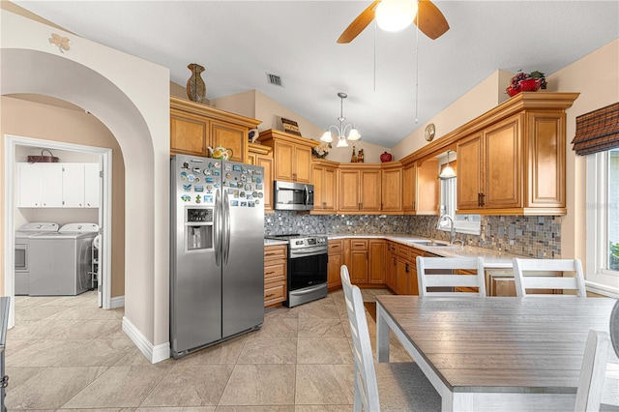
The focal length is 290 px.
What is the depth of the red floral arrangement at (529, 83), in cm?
234.2
